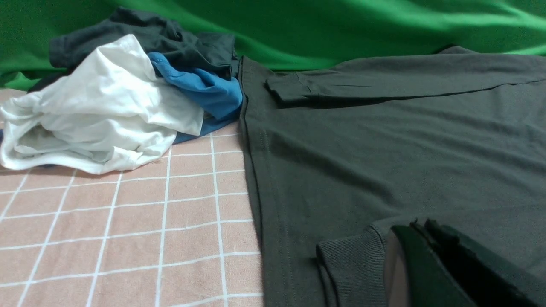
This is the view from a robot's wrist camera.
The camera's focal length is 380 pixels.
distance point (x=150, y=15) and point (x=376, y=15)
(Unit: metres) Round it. 0.35 meters
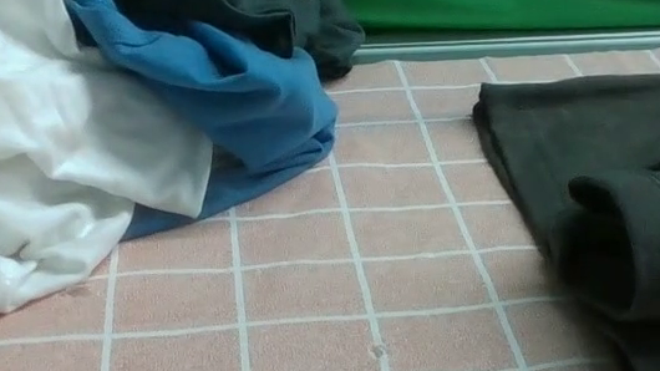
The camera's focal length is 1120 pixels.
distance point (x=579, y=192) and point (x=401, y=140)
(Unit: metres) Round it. 0.15 meters
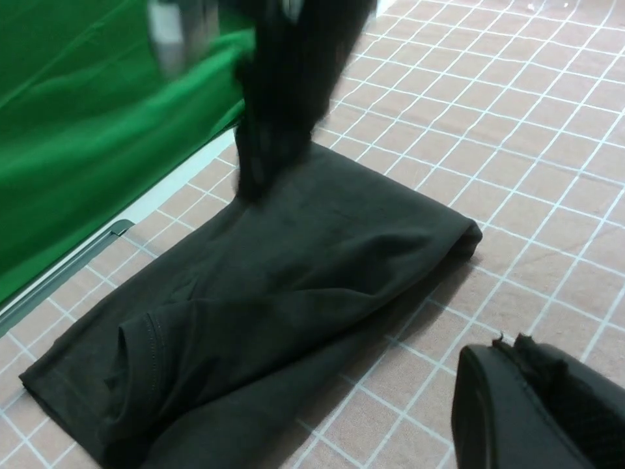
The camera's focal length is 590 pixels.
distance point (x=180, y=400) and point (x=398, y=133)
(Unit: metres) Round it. 0.37 meters
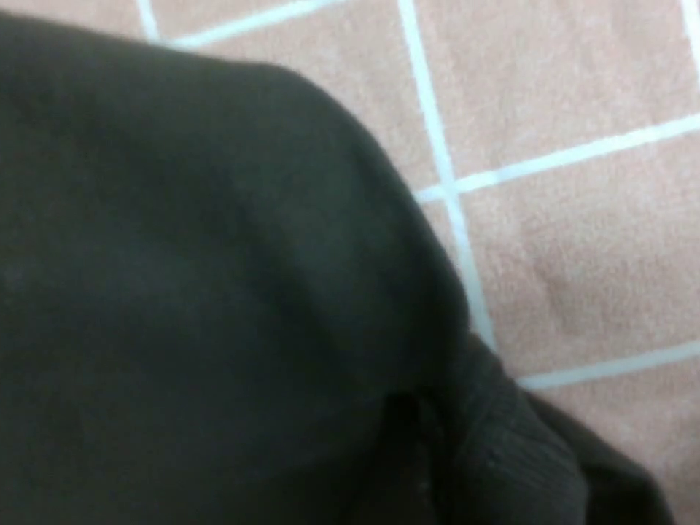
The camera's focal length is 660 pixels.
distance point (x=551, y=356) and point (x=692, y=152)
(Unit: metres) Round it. 0.04 meters
